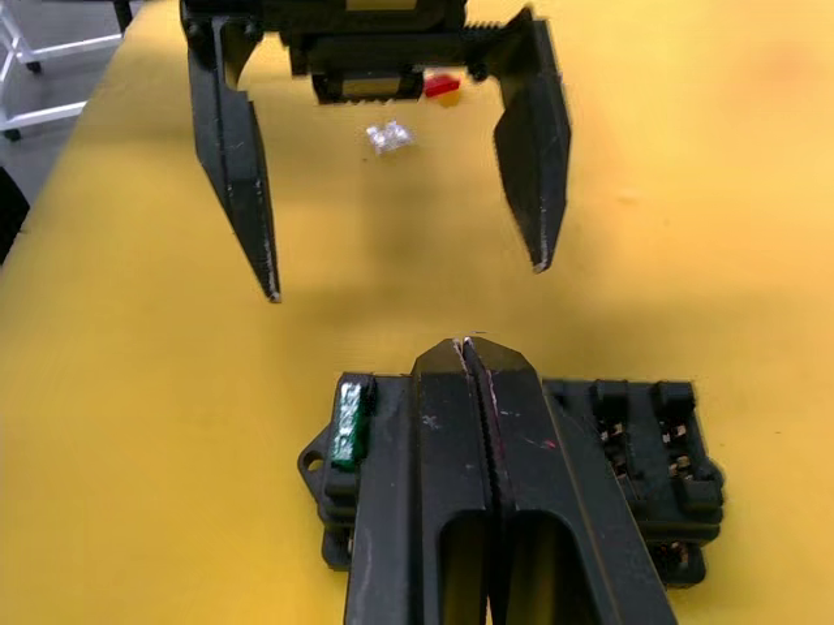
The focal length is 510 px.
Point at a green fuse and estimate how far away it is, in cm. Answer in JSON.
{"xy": [348, 442], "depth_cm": 11.9}
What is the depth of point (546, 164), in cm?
14.1
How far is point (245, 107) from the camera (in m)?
0.129
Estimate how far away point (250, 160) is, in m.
0.127
